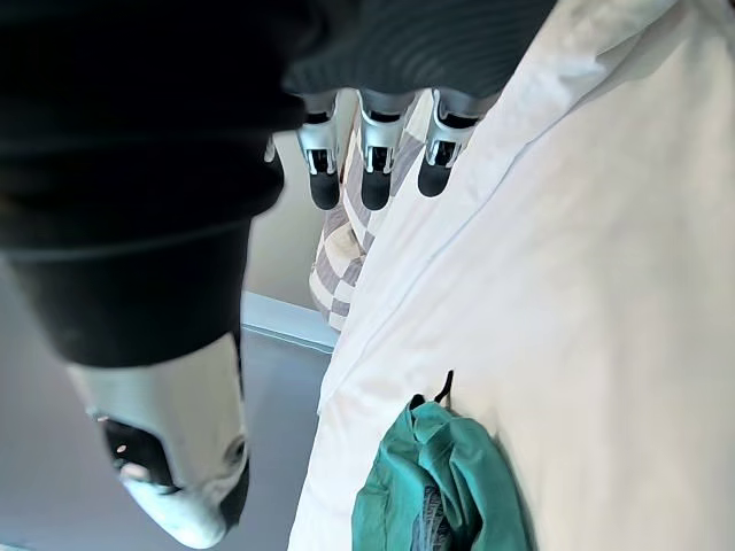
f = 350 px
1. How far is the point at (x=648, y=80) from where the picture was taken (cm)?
The camera is 22.8 centimetres from the point at (x=648, y=80).
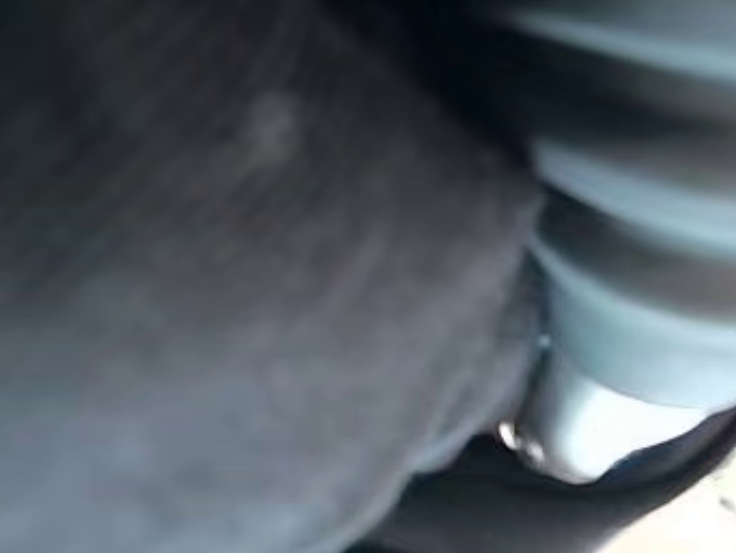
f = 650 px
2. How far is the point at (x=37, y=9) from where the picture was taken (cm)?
The camera is 6.2 centimetres from the point at (x=37, y=9).
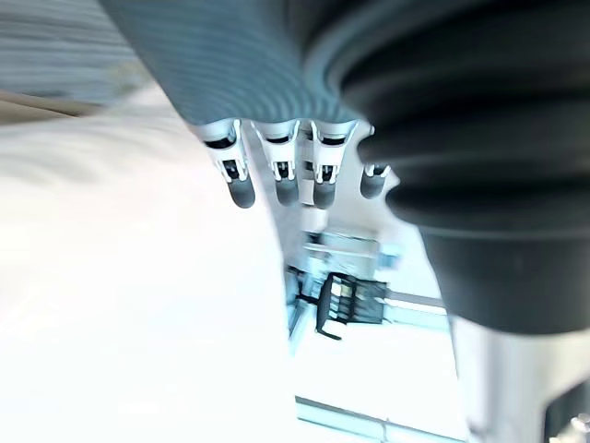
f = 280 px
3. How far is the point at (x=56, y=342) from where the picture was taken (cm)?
The camera is 18.7 centimetres from the point at (x=56, y=342).
